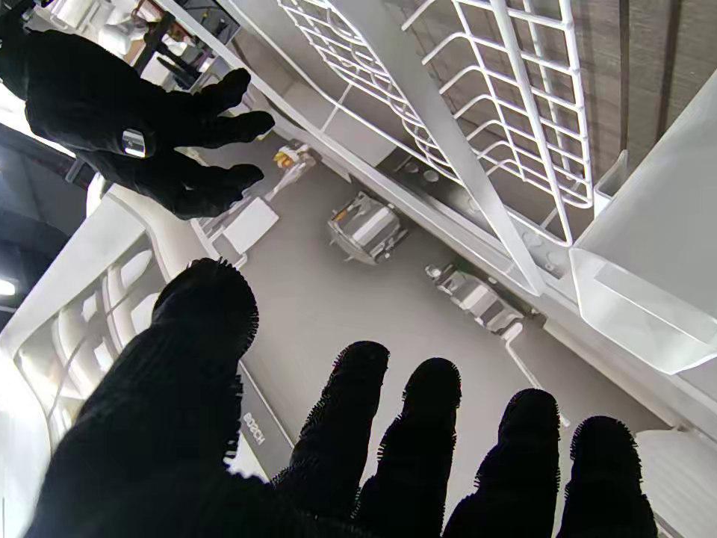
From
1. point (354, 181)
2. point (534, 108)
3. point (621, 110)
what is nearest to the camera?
point (621, 110)

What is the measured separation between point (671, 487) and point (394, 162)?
0.57m

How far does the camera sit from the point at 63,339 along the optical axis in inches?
35.16

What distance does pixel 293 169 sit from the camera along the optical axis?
0.81 metres

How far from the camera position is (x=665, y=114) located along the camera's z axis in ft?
0.64

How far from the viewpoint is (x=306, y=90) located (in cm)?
93.0

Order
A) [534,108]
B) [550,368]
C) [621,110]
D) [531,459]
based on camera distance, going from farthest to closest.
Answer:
[550,368] > [534,108] > [621,110] > [531,459]

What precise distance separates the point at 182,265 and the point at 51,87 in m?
0.58

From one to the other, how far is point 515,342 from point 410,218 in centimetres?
24.9

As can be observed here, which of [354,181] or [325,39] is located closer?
[325,39]

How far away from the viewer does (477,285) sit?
525mm

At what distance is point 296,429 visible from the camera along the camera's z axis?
1.769ft

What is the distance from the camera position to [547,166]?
312mm

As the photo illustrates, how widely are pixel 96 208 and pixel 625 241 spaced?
1140 millimetres

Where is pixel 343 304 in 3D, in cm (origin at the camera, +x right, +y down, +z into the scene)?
(-2.1, 5.3, 59.9)

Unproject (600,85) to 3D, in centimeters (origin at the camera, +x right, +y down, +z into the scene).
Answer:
(12.9, -9.7, 21.3)

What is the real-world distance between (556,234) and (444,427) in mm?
439

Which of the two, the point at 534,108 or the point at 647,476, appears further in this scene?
the point at 647,476

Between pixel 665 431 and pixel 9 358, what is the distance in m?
1.31

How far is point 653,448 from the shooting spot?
372 millimetres

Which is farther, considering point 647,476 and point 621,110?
point 647,476

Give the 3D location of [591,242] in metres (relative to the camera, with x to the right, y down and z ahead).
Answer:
(0.076, -0.009, 0.130)

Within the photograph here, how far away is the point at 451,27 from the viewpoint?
280 mm
